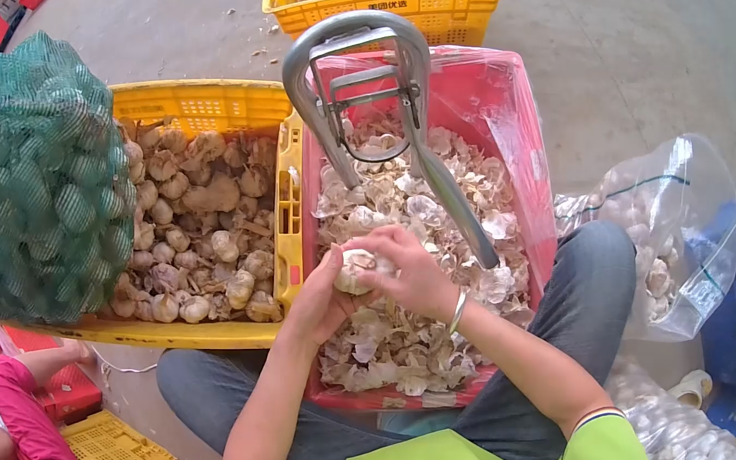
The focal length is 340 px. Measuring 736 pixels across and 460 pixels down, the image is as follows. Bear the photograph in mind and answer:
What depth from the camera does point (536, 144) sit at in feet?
1.687

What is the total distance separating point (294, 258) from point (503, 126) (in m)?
0.444

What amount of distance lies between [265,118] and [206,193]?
17.8 centimetres

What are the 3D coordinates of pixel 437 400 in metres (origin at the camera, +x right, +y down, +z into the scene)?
(0.110, 0.262, 0.463)

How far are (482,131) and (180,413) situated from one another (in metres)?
0.689

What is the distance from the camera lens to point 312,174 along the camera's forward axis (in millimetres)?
556

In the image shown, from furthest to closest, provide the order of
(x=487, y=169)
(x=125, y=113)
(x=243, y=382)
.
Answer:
(x=487, y=169) → (x=125, y=113) → (x=243, y=382)

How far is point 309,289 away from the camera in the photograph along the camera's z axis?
36.7cm

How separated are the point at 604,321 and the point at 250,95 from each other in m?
0.590

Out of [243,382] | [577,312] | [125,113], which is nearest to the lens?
[577,312]

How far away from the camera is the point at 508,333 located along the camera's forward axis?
329 millimetres

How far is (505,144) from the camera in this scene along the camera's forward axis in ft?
1.844

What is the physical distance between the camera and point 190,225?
618mm

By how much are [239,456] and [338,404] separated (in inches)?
7.85

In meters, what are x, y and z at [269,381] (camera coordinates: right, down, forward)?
(-0.110, 0.171, 0.341)

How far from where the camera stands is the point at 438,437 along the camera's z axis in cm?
36.1

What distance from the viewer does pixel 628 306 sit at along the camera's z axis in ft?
0.998

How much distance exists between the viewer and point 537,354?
1.020ft

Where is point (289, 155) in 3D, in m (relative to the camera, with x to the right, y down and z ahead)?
(-0.111, -0.106, 0.462)

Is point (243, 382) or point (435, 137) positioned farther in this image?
point (435, 137)

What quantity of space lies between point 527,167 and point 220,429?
0.615 m

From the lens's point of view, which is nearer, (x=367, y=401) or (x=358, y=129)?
(x=367, y=401)

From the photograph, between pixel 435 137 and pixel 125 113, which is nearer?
pixel 125 113
